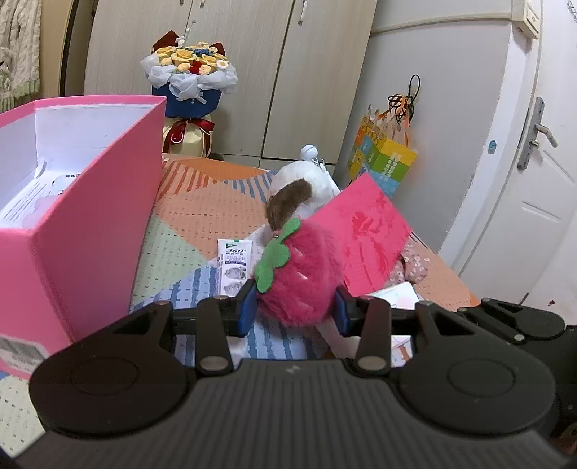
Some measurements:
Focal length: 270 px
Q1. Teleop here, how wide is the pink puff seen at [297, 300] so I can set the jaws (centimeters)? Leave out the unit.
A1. 2.9

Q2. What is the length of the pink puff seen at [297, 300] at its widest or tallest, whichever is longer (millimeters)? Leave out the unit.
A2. 55

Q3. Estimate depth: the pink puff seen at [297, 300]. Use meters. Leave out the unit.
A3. 0.132

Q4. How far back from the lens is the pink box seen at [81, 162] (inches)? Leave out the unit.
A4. 10.4

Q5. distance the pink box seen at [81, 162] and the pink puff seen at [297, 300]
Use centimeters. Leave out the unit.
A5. 32.7

